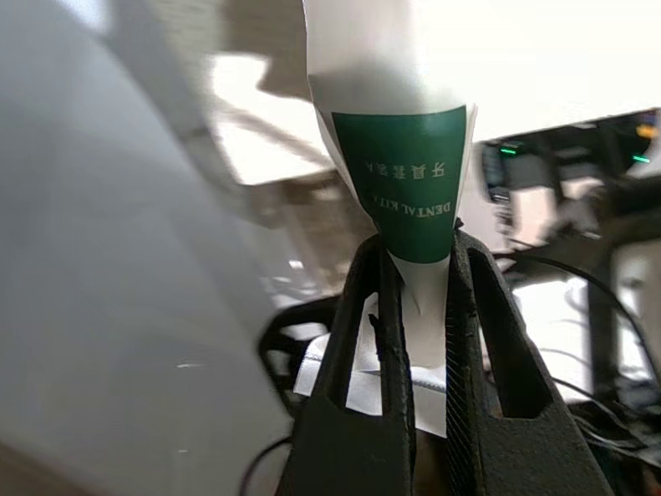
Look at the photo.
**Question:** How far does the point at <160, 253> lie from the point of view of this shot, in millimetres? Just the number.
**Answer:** 1193

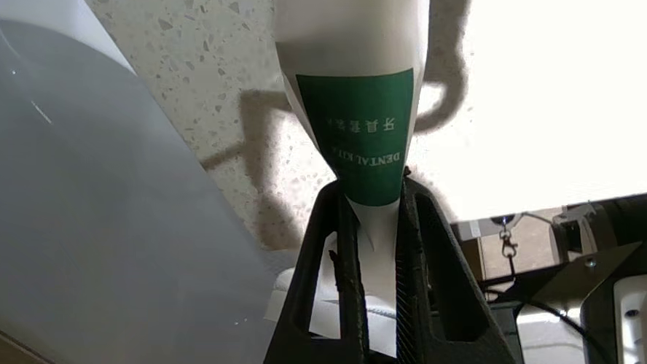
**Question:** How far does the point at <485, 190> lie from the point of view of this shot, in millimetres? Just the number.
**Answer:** 245

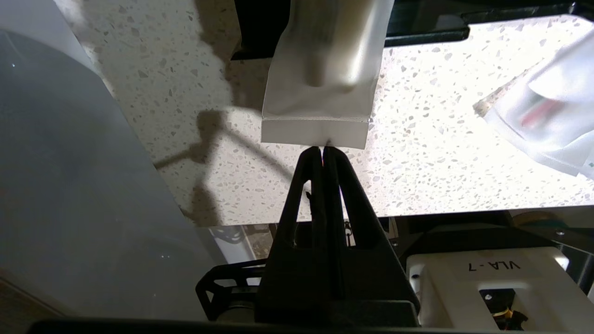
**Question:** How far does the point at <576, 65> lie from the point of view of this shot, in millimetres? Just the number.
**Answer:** 159

